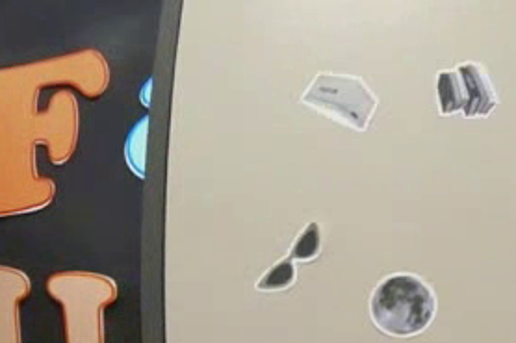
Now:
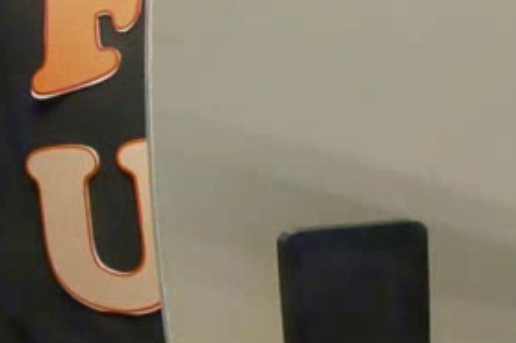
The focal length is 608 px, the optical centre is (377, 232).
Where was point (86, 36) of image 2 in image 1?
[23, 162]
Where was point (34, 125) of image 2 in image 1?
out of view
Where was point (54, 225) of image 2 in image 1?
out of view
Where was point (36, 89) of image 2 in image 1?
out of view
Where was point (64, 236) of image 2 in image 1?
out of view
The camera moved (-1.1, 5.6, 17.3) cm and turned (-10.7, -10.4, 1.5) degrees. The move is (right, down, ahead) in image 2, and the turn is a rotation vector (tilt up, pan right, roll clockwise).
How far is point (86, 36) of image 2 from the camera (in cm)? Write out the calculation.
Match in image 1: (23, 162)
Lens distortion: too large to triangulate
Depth ≈ 85.0 cm
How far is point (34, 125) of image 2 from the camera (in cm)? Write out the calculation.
Match in image 1: out of view, so can't triangulate
Depth ≈ 88.0 cm
